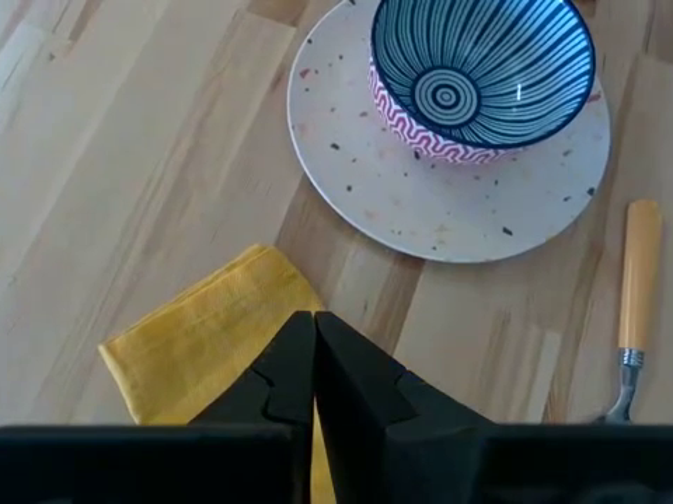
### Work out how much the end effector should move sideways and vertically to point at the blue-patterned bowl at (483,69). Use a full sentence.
Centering the claw on the blue-patterned bowl means moving it 11.9 cm to the right and 7.0 cm up.

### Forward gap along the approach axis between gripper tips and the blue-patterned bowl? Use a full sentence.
The approach-axis offset between the TCP and the blue-patterned bowl is 21.5 cm.

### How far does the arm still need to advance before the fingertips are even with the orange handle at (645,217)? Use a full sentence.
For the fingertips to be even with the orange handle, the arm must advance 17.4 cm.

